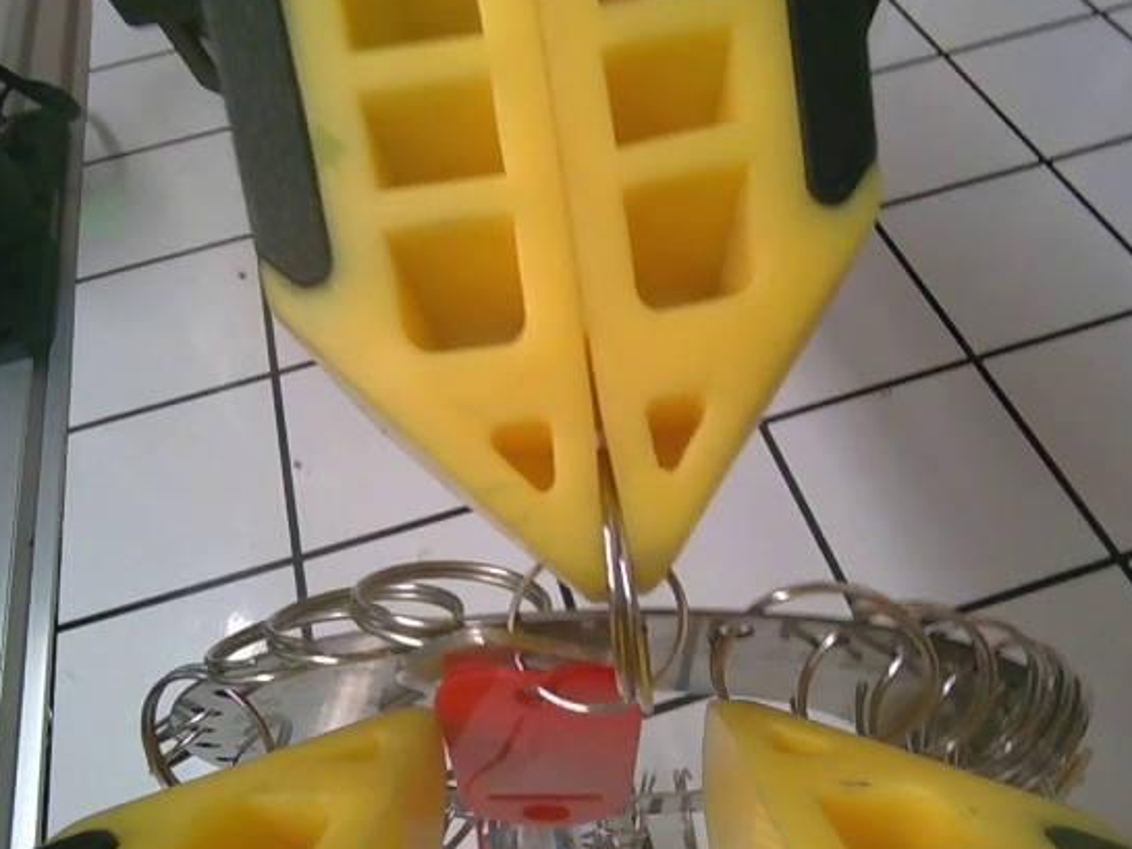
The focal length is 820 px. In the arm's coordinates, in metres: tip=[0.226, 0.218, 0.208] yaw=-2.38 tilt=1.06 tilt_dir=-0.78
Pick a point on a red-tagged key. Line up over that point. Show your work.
Red-tagged key: at (536, 760)
Going straight down, the gripper lands at: (574, 751)
Gap right in the image ≈ -0.005 m
Gap up in the image ≈ 0.001 m
Image right, in the arm's axes = (cos(yaw), sin(yaw)) = (cos(-2.38), sin(-2.38)) = (-0.724, -0.690)
Image up, in the arm's axes = (-sin(yaw), cos(yaw)) = (0.690, -0.724)
Move = gap right × image right + gap up × image up = -0.005 × (-0.724, -0.690) + 0.001 × (0.690, -0.724) = (0.004, 0.003) m
Goal = tip + move = (0.226, 0.218) + (0.004, 0.003) = (0.230, 0.221) m
Distance to move = √(0.004² + 0.003²) = 0.005 m
Lined up before the move (within 0.02 m)? 0.005 < 0.02, so yes
